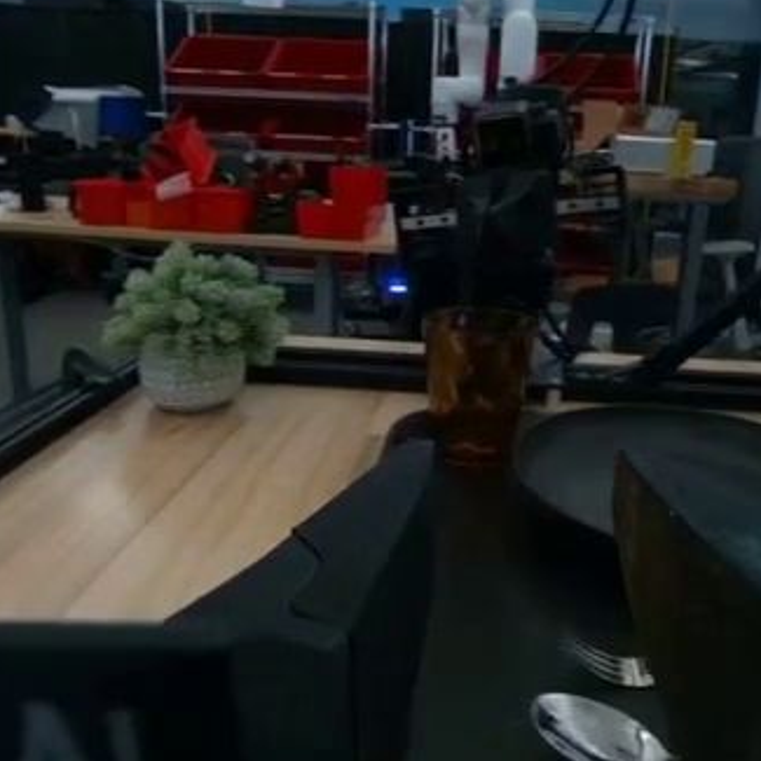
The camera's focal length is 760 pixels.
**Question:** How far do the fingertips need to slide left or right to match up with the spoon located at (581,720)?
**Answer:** right 40 mm

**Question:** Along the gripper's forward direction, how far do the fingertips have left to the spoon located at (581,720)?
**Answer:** 167 mm

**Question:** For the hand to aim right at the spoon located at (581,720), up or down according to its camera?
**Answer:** down

